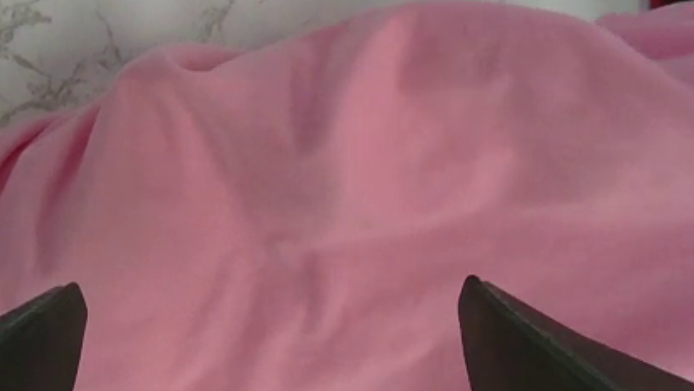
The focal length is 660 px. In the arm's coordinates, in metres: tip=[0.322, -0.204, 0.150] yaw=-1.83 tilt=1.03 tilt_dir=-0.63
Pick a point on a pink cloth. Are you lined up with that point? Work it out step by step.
Pink cloth: pixel (272, 218)
Spot straight below the gripper: (134, 281)
Gap right in the image ≈ 0.045 m
Gap up in the image ≈ 0.021 m
Image right, in the arm's axes = (cos(yaw), sin(yaw)) = (cos(-1.83), sin(-1.83)) = (-0.256, -0.967)
Image up, in the arm's axes = (-sin(yaw), cos(yaw)) = (0.967, -0.256)
Move = gap right × image right + gap up × image up = 0.045 × (-0.256, -0.967) + 0.021 × (0.967, -0.256) = (0.009, -0.049) m
New position = tip + move = (0.322, -0.204) + (0.009, -0.049) = (0.331, -0.253) m
Distance to move = √(0.009² + (-0.049)²) = 0.050 m
Lined up (within 0.02 m)? 0.050 ≥ 0.02, so no
